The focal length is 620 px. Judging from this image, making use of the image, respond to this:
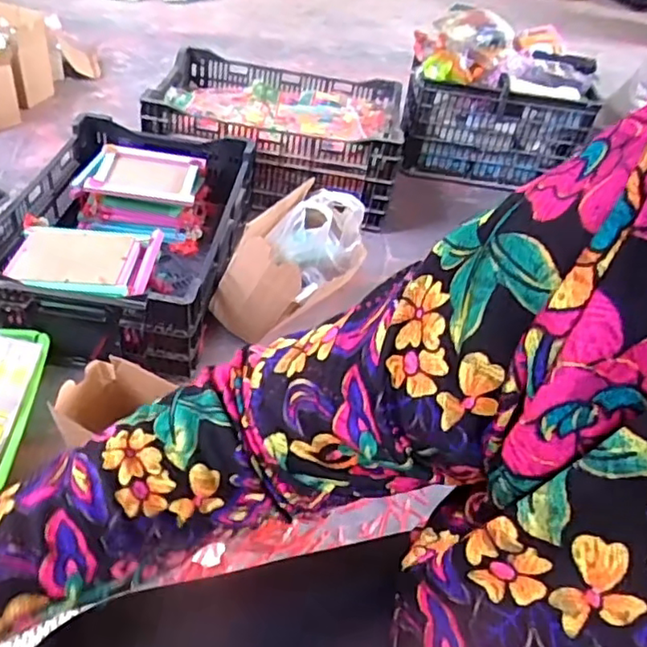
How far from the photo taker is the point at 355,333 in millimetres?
281

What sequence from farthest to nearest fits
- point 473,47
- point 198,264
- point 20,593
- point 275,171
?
point 473,47 → point 275,171 → point 198,264 → point 20,593

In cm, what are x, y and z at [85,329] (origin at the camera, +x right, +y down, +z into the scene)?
(-40.2, 1.0, 102.1)

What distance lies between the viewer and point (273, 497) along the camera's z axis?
34.4cm

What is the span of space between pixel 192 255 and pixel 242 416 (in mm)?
1068

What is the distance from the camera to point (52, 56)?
77.59 inches

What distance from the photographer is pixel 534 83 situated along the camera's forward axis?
65.64 inches

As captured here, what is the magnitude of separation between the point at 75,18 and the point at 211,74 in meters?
1.134

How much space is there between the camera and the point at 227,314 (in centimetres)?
115.5

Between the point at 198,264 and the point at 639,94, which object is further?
the point at 639,94

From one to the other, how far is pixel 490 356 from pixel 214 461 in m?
0.165

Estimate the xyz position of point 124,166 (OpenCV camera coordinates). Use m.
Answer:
(-0.437, -0.342, 1.336)

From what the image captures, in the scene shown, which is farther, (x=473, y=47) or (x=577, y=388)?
(x=473, y=47)

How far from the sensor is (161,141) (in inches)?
56.00

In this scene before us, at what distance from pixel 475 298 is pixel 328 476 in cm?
14.2

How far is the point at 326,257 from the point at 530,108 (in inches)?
35.04

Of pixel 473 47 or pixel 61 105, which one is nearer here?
pixel 473 47

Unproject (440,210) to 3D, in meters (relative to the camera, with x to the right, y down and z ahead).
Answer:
(0.321, -0.311, 1.718)

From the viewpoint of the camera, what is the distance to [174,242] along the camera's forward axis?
53.41 inches

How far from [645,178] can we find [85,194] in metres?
1.302

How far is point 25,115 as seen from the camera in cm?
179.8

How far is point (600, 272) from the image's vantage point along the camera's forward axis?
17.5 cm

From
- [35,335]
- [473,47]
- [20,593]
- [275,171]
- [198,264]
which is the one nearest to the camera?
[20,593]
